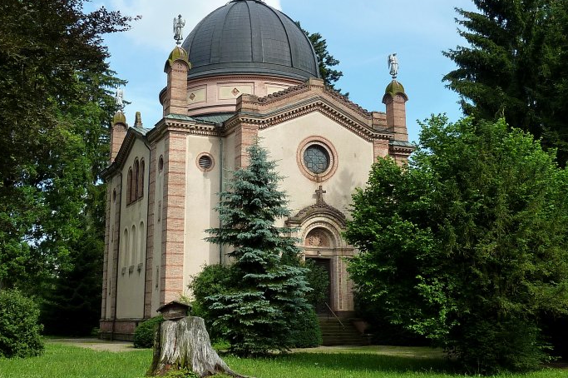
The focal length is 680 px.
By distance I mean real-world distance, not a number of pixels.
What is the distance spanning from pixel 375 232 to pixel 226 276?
5.18 metres

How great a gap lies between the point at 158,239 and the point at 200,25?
1190cm

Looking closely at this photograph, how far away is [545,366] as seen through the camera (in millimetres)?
18157

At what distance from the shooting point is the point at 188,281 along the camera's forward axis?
25.6m

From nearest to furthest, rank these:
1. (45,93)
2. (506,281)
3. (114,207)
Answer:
1. (45,93)
2. (506,281)
3. (114,207)

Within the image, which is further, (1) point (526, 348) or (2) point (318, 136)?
(2) point (318, 136)

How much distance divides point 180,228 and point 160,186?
2.34 m

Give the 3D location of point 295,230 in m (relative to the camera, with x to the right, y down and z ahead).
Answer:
(0.37, 1.32, 22.00)

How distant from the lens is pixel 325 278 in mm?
24793

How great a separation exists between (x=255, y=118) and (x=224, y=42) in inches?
261

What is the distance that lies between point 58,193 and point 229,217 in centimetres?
1249

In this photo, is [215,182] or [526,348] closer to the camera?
[526,348]

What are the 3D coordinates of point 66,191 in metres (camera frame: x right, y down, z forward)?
(-9.41, 0.12, 29.11)

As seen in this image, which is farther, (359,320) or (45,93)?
(359,320)

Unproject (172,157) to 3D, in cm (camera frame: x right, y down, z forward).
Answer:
(-429, -120, 2593)

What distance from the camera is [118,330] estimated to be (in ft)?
101

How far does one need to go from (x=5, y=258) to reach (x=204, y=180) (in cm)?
968

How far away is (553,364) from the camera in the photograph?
753 inches

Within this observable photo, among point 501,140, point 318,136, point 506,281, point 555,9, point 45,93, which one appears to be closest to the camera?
point 45,93

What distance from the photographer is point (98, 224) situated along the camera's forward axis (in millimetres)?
42202

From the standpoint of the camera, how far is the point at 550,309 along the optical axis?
1563 centimetres

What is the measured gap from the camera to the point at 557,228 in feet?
51.0

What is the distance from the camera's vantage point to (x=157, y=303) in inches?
1020
